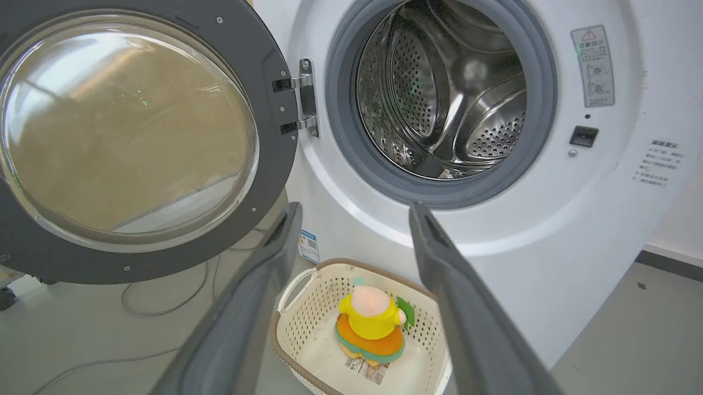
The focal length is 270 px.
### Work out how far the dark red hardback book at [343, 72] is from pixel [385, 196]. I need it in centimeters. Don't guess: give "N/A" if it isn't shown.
N/A

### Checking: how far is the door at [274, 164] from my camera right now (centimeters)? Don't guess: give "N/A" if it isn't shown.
48.5

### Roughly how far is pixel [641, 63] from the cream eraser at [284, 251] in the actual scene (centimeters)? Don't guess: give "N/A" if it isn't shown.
N/A

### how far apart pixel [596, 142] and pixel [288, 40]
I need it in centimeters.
45.4

